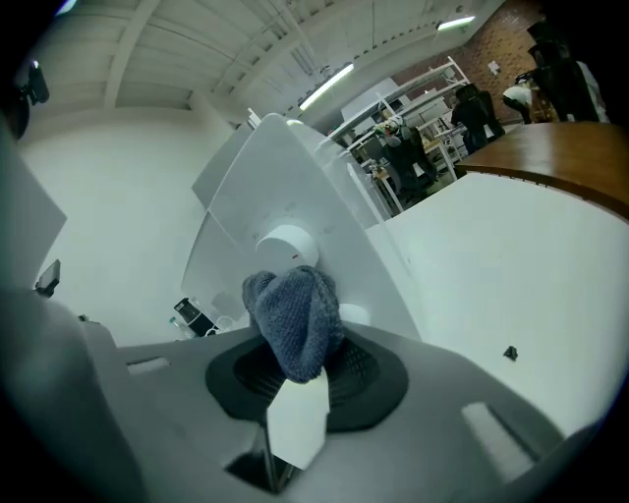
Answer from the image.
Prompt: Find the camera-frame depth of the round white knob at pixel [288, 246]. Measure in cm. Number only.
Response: 9.4

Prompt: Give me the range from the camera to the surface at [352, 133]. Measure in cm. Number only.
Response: 254.6

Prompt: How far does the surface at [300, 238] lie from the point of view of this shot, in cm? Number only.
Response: 9.9

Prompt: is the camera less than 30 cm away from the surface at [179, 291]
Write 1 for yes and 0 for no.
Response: 0

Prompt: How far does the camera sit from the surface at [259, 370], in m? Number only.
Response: 0.066

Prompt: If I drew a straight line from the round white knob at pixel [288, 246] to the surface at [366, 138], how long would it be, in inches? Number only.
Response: 118.3

